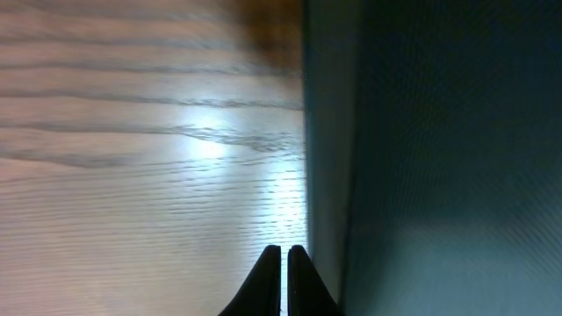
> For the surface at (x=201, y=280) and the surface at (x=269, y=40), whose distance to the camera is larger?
The surface at (x=201, y=280) is the farther one.
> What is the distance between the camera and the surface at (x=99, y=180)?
That's 5.7 inches.
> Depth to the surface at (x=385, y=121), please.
4.9 inches.
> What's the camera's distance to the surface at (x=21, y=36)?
4.2 inches from the camera.
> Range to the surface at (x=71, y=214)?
It's roughly 6.1 inches from the lens.
